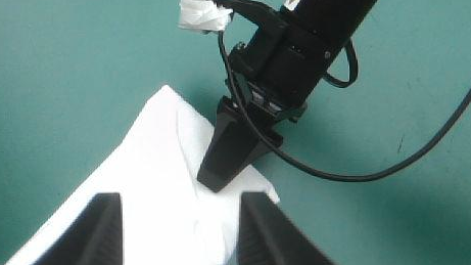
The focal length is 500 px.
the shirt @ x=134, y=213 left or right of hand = Left
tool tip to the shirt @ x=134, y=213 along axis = 27 centimetres
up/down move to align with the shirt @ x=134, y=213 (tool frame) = Down: 18 centimetres
